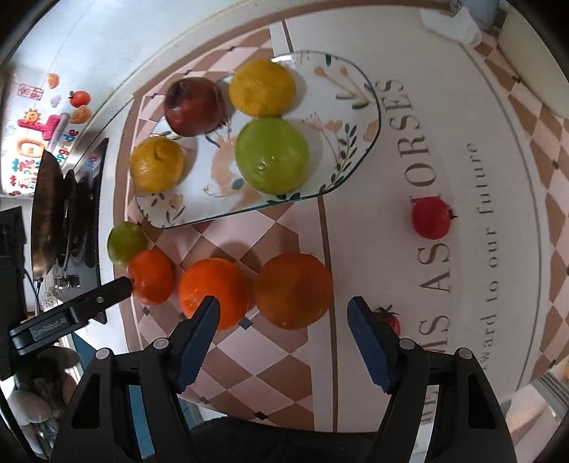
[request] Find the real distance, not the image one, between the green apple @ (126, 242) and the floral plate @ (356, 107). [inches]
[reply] 11.1 inches
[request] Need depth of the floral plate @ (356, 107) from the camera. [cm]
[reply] 15.0 centimetres
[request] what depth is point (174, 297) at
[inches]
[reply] 9.2 inches
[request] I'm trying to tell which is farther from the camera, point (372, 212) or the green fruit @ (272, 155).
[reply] point (372, 212)
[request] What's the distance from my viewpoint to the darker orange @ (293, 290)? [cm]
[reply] 13.1 centimetres
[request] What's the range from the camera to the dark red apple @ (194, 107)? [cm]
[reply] 15.9 centimetres
